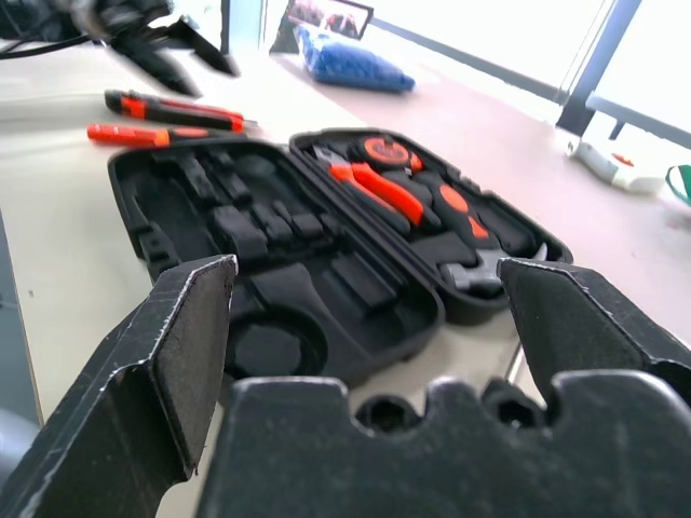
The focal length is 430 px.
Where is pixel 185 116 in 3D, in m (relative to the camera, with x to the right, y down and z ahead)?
(-0.159, -0.141, 0.426)

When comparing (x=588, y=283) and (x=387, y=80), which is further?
(x=387, y=80)

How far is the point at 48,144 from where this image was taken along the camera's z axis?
35.3 cm

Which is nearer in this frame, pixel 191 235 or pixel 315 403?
pixel 315 403

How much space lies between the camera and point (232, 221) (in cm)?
27.5

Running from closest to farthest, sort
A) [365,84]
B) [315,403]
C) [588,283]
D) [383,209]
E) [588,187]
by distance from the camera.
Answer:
[315,403] < [588,283] < [383,209] < [588,187] < [365,84]

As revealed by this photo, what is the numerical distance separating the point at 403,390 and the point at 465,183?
0.22 meters

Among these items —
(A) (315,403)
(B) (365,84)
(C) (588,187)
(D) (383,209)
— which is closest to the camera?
(A) (315,403)

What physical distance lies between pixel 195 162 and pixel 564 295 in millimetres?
306

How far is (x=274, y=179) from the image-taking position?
35.0cm

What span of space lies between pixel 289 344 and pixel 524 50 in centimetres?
89.4

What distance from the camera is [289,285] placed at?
0.772 ft

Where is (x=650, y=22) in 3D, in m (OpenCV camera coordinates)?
(0.531, -0.405, 0.738)

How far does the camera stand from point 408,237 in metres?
0.31

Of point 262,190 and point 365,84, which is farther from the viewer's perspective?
point 365,84

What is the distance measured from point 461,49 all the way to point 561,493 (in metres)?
1.07

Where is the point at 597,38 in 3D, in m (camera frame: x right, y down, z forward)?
(0.468, -0.401, 0.782)

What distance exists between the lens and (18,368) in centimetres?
19.8

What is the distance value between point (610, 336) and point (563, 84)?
3.055 ft

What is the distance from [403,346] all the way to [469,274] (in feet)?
0.30

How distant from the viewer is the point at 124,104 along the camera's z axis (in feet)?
1.35

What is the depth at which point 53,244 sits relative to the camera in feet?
0.85

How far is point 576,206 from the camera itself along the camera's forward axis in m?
0.46
